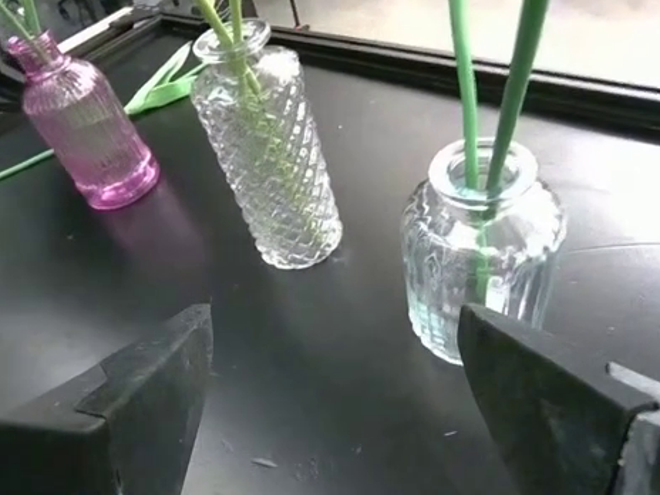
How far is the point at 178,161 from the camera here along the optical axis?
0.380 m

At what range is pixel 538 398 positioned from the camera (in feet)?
0.258

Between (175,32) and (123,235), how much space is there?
1.227 ft

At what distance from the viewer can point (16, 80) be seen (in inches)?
13.47

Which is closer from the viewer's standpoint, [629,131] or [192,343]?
[192,343]

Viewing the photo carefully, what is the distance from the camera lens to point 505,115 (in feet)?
0.400

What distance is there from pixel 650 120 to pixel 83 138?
0.374 m

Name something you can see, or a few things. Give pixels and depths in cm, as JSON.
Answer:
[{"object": "loose green stem", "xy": [20, 168], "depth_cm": 42.5}]

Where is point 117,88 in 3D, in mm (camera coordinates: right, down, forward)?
(-239, -178, 502)

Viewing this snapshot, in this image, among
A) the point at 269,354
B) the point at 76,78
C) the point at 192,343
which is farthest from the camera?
the point at 76,78

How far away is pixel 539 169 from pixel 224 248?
0.208m

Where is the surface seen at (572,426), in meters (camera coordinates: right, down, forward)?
(0.036, 0.027, 0.071)

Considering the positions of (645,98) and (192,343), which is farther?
(645,98)

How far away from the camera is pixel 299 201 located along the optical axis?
24.2 cm

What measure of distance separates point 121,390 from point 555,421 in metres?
0.066

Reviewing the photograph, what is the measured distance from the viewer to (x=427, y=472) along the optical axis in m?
0.193

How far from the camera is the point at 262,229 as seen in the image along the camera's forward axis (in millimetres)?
256

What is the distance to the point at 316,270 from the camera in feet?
0.902
